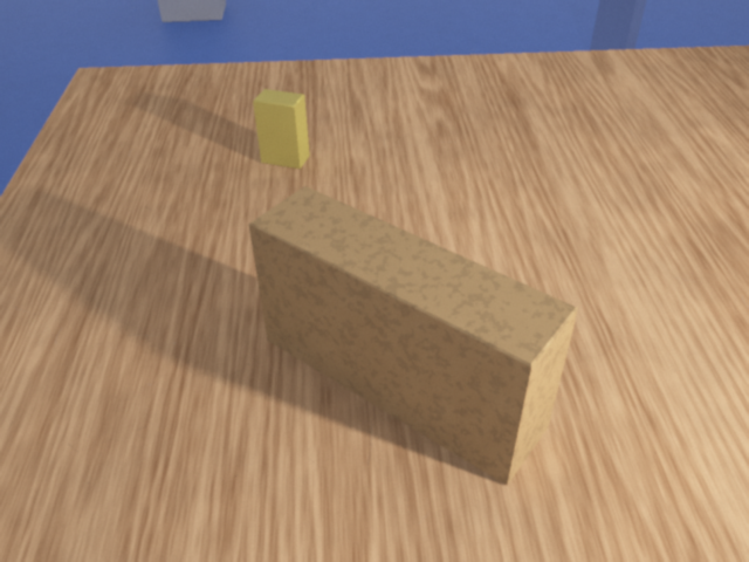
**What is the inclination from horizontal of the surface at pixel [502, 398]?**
90°.

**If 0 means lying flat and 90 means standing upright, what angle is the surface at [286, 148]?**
90°.

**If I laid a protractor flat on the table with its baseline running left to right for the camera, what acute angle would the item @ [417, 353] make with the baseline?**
38°.

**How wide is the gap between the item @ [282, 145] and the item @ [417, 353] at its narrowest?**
14.1 cm.

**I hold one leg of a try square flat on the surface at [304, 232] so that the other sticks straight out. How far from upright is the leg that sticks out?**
0°.

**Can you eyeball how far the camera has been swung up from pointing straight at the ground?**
49°.

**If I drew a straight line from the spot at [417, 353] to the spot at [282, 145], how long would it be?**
25.1 cm.

